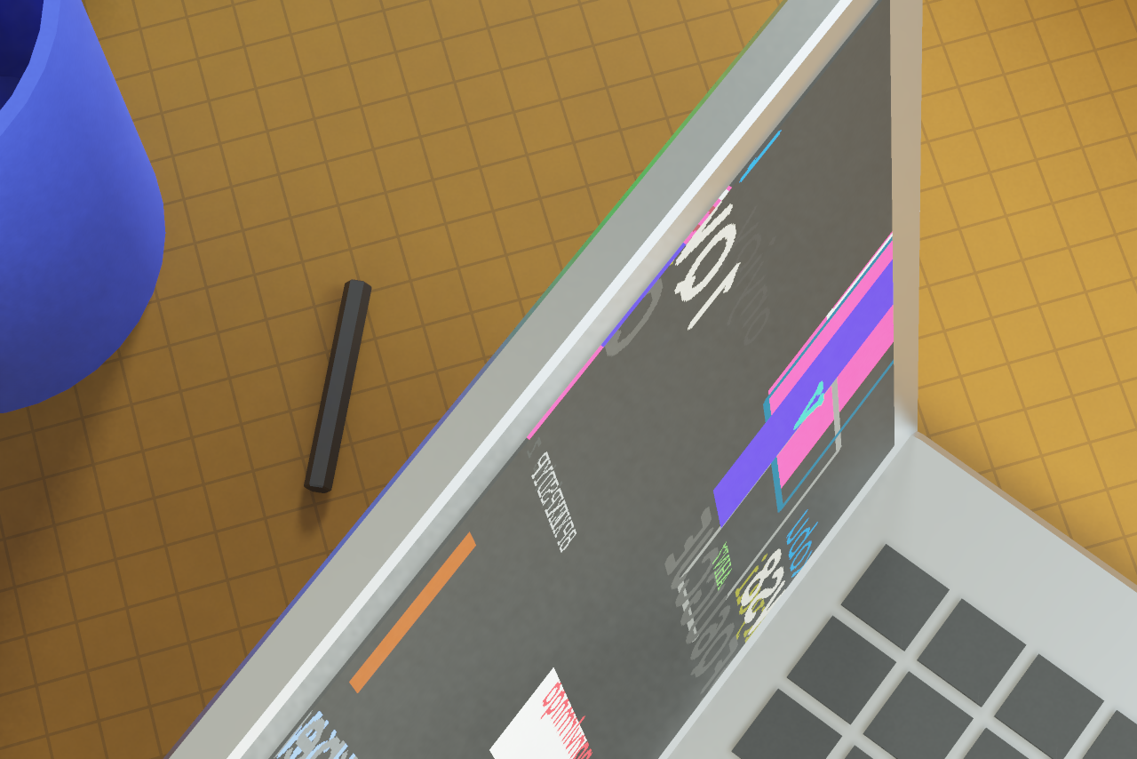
The point at (933,711) appears at a camera distance of 19.4 in.
Relative to the camera, the point at (556,497) sits at a depth of 13.6 in.
As for the point at (859,590) and the point at (648,259), the farther away is the point at (859,590).
